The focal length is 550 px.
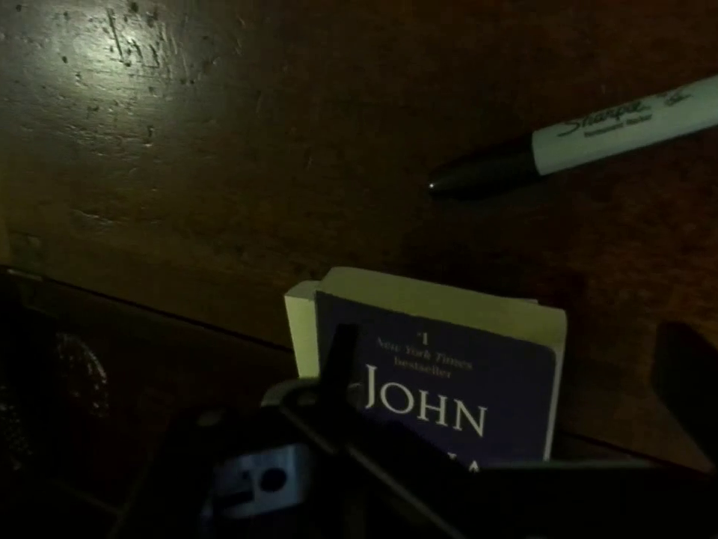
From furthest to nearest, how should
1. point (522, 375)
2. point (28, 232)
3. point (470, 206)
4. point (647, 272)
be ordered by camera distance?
point (28, 232) → point (470, 206) → point (647, 272) → point (522, 375)

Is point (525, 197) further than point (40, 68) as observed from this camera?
No

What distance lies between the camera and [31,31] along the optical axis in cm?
39.0

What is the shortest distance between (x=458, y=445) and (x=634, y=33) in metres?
0.173

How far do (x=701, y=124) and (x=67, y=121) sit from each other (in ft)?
1.255

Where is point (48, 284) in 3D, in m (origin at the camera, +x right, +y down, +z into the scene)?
(-0.244, 0.012, 0.459)

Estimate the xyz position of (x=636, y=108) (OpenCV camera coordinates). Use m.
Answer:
(0.103, -0.060, 0.195)

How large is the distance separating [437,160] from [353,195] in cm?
5.1

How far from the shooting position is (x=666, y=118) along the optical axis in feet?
0.618

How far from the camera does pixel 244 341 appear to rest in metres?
0.357

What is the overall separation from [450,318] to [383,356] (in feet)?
0.117

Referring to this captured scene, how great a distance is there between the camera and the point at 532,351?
192 mm

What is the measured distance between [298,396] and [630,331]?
169 millimetres

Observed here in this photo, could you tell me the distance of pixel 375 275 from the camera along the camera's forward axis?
0.249m

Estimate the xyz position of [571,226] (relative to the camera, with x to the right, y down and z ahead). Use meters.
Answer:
(0.091, -0.018, 0.229)

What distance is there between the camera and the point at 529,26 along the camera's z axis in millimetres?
215

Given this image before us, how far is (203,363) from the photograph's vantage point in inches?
15.25

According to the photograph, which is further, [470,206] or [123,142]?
[123,142]

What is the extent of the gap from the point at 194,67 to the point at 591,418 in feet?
0.918

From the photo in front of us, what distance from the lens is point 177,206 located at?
14.03 inches

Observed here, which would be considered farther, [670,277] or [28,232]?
[28,232]

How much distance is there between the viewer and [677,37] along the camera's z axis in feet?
0.622

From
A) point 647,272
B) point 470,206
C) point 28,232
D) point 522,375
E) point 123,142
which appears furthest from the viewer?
point 28,232
